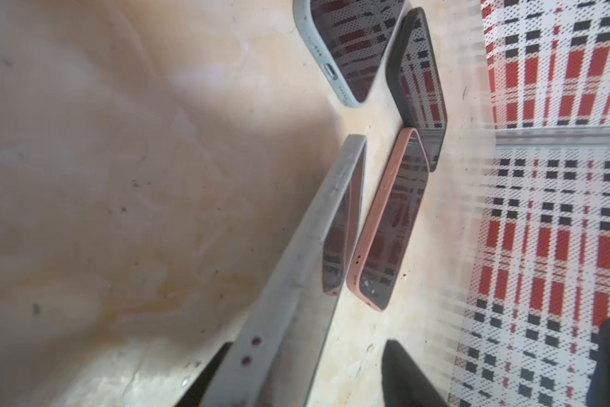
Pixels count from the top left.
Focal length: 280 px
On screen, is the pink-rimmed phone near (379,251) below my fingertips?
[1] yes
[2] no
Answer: 2
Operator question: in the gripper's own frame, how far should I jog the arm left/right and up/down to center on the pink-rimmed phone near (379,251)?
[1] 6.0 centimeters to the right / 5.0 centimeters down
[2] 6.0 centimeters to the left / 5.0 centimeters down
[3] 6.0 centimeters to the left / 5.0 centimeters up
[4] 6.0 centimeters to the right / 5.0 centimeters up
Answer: 1
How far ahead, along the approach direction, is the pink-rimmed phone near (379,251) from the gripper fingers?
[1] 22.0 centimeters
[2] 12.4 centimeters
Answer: 2
